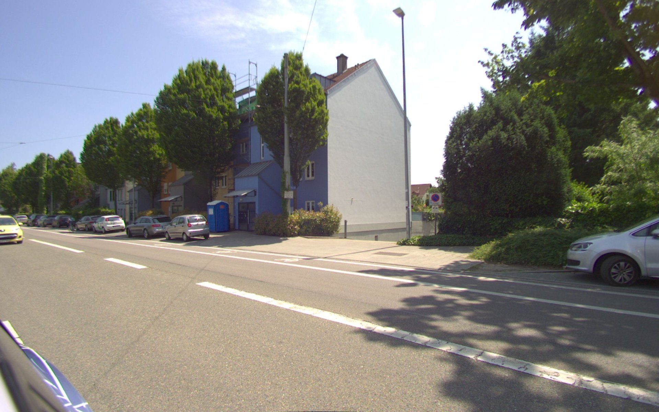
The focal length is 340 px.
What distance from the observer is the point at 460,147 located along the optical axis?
578 inches

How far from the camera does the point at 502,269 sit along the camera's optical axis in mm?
9249

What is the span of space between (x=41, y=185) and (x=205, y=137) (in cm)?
5219

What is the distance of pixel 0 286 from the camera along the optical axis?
22.9 feet

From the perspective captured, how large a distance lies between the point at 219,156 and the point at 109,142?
22.9m

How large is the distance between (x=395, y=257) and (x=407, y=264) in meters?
1.46

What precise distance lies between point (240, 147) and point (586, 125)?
84.7ft

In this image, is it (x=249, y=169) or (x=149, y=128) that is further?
(x=149, y=128)

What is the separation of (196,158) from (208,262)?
56.4 ft

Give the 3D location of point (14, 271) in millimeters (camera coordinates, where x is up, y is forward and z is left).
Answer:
(-1692, 9020, 8157)

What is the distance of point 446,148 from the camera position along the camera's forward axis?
15093 millimetres

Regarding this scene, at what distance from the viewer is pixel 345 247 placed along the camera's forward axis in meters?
15.2

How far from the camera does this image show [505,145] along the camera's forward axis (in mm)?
13615

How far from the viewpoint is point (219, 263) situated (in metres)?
10.1

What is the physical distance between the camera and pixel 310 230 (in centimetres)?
2094

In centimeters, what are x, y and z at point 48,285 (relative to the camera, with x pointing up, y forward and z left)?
(-161, 702, 566)

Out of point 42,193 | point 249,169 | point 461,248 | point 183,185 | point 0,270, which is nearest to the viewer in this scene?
point 0,270

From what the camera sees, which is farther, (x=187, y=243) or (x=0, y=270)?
(x=187, y=243)

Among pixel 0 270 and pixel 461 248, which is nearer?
pixel 0 270

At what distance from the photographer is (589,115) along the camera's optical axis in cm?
2275

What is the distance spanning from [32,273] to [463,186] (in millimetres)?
15112

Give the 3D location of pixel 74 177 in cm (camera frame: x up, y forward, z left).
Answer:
(421, 5387, 3927)

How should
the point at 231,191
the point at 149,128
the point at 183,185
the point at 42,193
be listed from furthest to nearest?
the point at 42,193 > the point at 149,128 > the point at 183,185 > the point at 231,191
